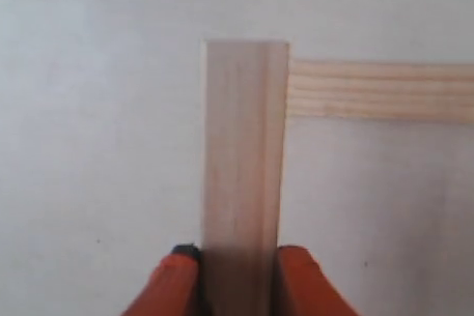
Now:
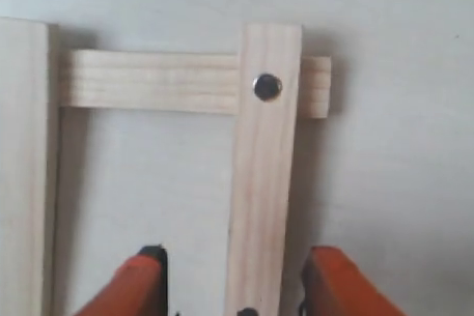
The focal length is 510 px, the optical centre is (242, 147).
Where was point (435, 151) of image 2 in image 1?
out of view
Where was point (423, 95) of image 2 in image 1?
out of view
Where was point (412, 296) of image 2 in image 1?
out of view
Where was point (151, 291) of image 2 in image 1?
on the gripper
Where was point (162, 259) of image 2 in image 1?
on the gripper
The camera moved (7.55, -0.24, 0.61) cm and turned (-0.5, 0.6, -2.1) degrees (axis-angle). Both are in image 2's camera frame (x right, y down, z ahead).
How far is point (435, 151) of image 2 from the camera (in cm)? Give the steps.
Match in image 1: out of view, so can't triangulate
Depth: about 15.5 cm
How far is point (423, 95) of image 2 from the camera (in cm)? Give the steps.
Match in image 1: out of view, so can't triangulate
Depth: about 15.3 cm
